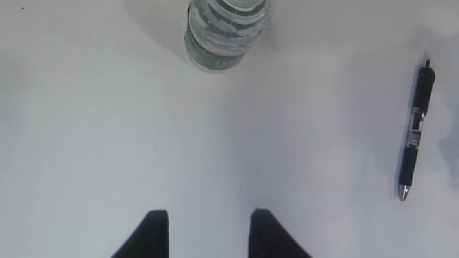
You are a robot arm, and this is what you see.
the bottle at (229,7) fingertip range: 0.179m
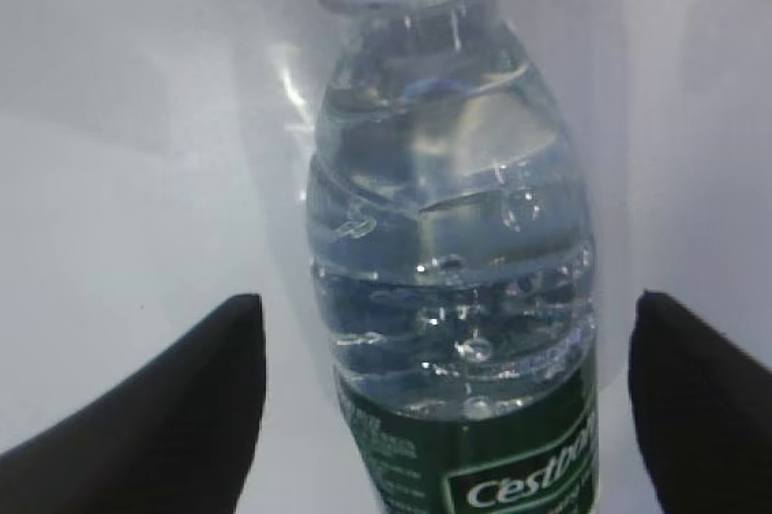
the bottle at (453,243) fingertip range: 0.021m
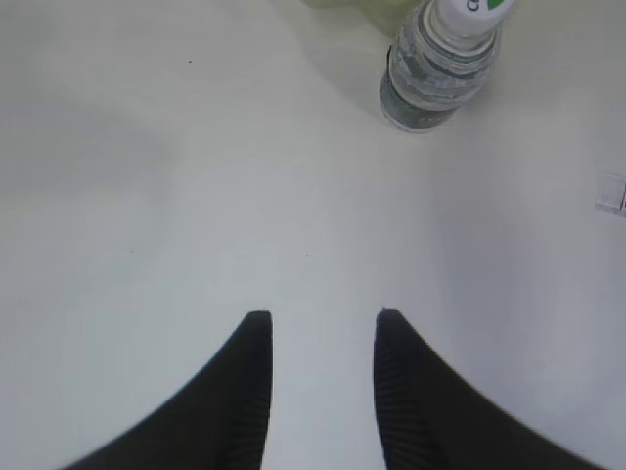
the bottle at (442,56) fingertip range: 0.188m
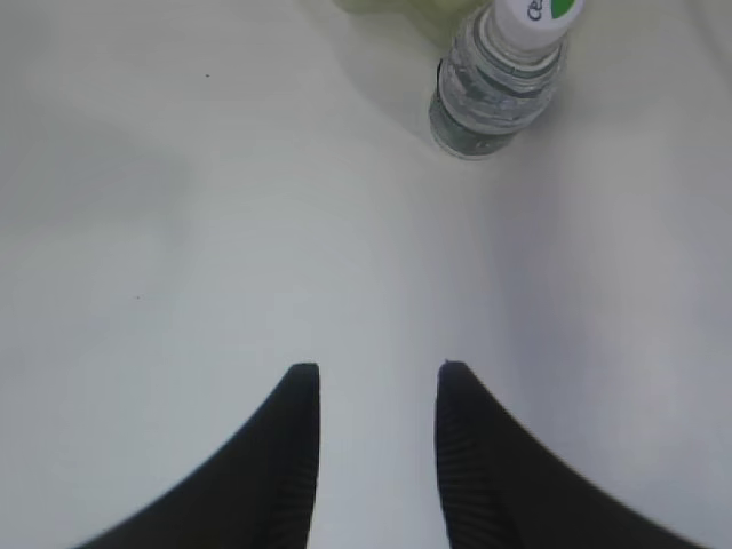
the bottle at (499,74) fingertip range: 0.188m
